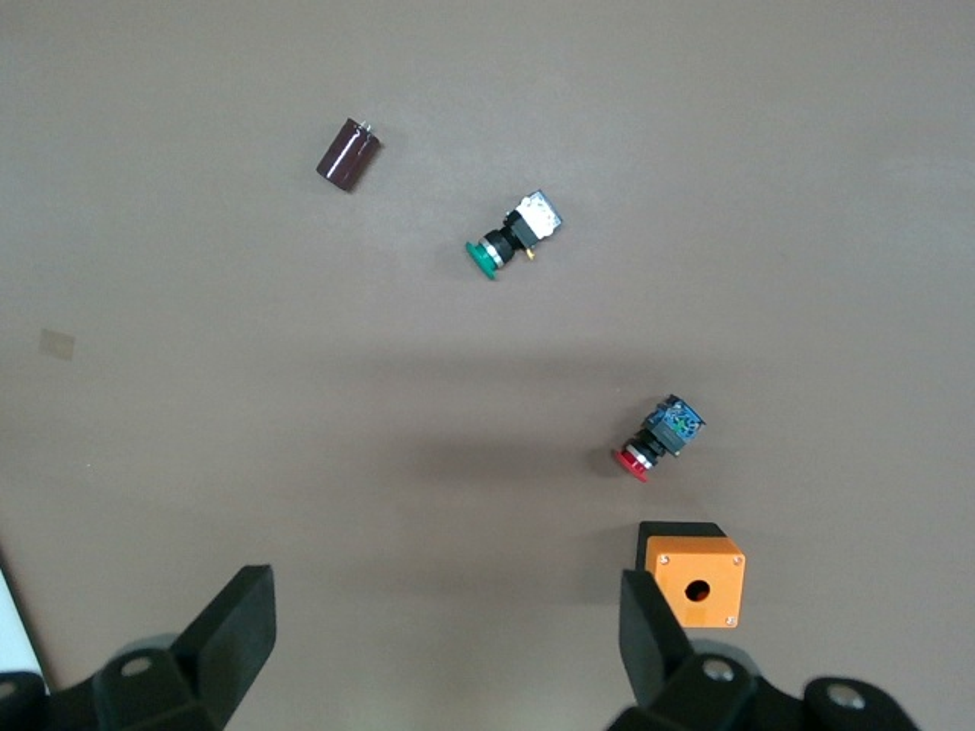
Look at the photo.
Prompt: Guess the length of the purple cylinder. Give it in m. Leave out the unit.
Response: 0.054

